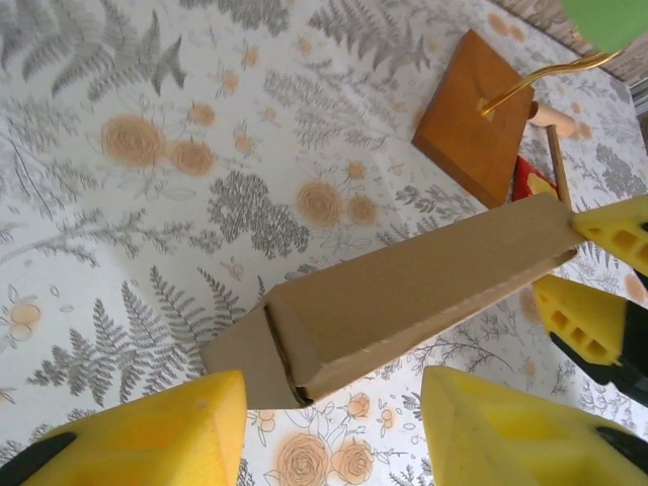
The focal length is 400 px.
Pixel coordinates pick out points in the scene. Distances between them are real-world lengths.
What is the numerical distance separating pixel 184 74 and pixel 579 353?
0.339m

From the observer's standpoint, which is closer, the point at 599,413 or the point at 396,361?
the point at 396,361

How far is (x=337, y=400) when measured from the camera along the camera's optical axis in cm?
28.9

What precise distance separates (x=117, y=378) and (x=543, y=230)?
256 millimetres

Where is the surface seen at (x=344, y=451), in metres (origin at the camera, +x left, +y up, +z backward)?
(-0.012, -0.148, -0.281)

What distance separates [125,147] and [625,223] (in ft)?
1.004

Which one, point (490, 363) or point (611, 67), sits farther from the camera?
point (611, 67)

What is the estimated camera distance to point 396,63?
431 millimetres

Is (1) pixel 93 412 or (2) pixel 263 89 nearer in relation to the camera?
(1) pixel 93 412

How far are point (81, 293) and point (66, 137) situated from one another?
105 millimetres

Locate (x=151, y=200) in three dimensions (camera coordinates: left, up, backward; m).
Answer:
(0.121, 0.029, -0.270)

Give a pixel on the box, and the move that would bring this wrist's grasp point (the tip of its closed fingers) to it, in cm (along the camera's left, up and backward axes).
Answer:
(405, 294), offset (-2.8, 1.5, -5.7)

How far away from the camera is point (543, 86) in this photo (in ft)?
1.857

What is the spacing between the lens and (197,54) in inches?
12.60

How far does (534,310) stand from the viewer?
16.42 inches

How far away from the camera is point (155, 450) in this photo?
0.060 metres

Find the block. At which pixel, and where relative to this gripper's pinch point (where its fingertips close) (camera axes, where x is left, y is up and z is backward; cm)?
[476,116], offset (-16.5, 17.6, -34.5)

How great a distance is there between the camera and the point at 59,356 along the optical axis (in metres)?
0.222

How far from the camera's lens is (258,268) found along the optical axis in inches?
11.46
